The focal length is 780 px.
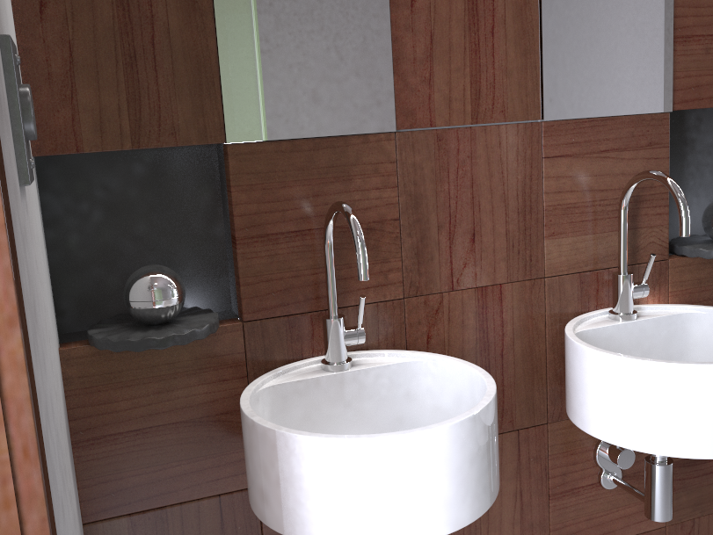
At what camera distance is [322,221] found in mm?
1421

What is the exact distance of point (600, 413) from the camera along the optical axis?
1.40m

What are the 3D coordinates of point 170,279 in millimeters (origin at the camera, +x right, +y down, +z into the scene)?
(-310, 21, 1298)

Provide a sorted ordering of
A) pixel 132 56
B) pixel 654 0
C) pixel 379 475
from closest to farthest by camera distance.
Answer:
pixel 379 475 → pixel 132 56 → pixel 654 0

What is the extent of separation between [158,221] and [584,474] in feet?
3.48

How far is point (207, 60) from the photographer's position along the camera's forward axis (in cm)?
131

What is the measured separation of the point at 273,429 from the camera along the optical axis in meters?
1.12

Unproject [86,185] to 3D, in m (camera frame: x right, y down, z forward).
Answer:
(-0.48, -0.15, 1.38)

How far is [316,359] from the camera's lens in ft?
4.72

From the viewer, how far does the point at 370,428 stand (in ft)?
4.68

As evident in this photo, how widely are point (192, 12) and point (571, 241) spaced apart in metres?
0.87

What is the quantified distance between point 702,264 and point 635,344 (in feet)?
0.95

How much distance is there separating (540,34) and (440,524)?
3.10 ft

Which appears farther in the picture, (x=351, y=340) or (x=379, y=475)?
(x=351, y=340)

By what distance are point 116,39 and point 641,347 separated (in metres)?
1.17

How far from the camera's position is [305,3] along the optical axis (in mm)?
1344

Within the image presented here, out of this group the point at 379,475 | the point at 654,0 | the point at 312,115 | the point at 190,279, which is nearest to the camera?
the point at 379,475

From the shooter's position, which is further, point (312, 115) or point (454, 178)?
point (454, 178)

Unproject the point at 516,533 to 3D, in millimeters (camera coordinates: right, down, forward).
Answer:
(344, 572, 1682)

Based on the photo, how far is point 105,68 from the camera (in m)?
1.25

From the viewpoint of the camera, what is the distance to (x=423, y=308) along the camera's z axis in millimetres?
1519

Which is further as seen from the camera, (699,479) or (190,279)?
(699,479)

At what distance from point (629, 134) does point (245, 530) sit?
110 cm
